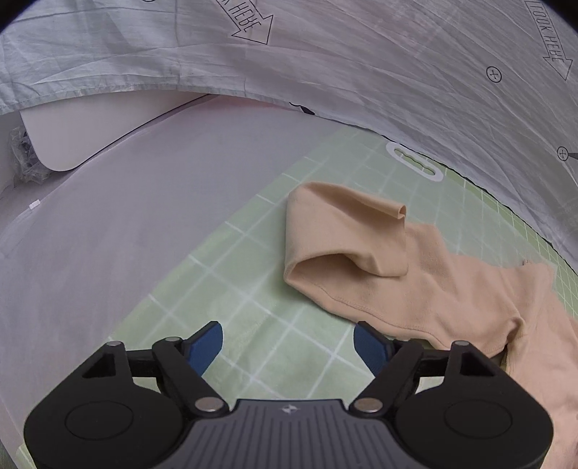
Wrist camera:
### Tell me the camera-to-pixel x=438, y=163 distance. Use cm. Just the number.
38.0

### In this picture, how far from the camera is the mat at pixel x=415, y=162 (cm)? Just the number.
36.3

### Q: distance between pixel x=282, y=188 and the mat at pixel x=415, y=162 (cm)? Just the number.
23.4

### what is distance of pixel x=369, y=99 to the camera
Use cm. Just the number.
36.8

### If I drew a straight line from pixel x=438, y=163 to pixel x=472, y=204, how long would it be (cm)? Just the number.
9.3

